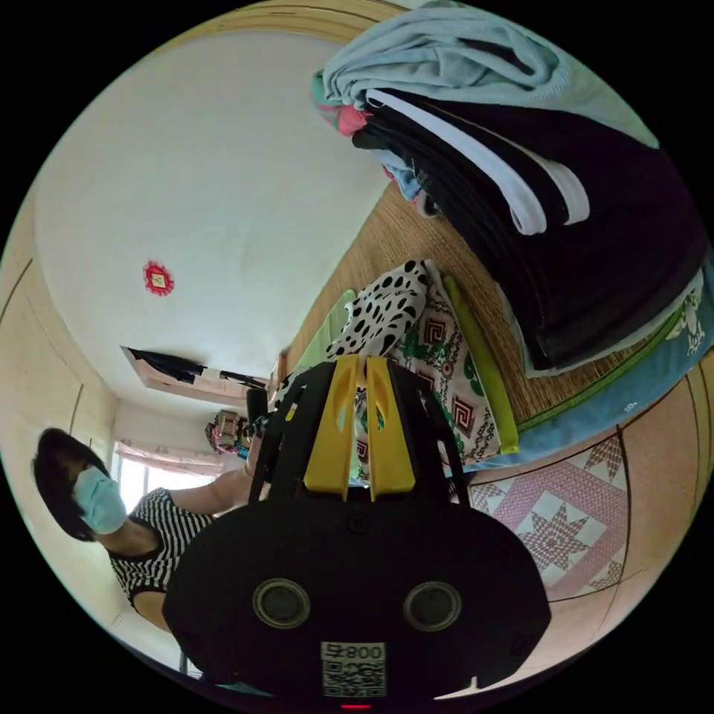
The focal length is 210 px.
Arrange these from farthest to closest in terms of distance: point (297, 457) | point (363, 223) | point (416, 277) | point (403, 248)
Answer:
point (363, 223) > point (403, 248) > point (416, 277) > point (297, 457)

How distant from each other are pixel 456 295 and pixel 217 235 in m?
1.08

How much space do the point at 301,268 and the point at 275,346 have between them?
0.81m

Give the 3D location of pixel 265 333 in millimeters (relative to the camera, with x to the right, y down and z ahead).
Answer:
(-694, -235, 1476)

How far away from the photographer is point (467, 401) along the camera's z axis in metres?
0.28

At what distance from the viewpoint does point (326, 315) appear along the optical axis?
103.8 cm

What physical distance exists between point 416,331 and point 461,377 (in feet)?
0.42

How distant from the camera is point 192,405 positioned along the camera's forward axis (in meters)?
2.66

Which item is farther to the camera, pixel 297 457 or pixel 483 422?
pixel 483 422

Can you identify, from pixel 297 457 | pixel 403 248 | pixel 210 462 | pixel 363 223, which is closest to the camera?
pixel 297 457

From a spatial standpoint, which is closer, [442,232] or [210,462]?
[442,232]

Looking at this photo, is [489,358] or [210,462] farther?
[210,462]

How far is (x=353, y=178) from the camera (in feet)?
2.16

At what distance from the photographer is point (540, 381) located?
0.22m

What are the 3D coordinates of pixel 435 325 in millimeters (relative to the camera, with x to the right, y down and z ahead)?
(140, -70, 355)

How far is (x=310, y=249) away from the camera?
0.94 m

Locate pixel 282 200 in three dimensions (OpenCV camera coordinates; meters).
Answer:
(-0.321, -0.705, 0.699)

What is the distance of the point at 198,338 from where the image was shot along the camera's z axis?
137.5 cm

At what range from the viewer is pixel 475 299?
34.0 centimetres

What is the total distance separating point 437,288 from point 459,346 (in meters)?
0.13

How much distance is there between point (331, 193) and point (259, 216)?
0.34 m

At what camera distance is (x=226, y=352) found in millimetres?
1603

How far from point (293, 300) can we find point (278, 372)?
0.69 meters
